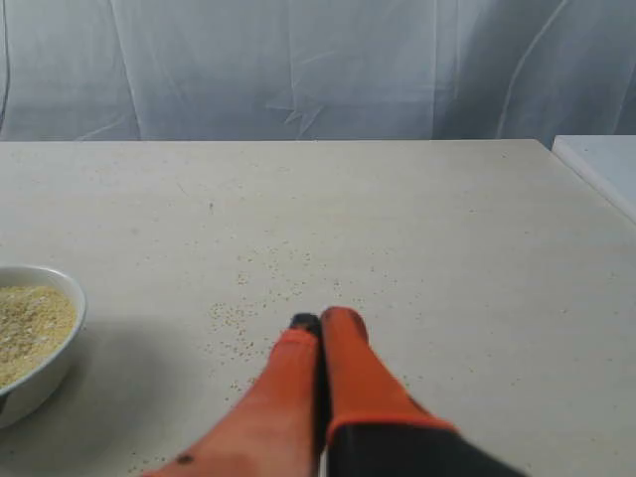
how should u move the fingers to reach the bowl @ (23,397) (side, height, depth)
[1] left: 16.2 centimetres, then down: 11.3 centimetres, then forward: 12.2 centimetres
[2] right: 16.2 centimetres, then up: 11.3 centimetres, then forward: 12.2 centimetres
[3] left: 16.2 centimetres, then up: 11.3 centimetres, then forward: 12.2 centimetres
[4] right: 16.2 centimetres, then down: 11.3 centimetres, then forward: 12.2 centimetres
1
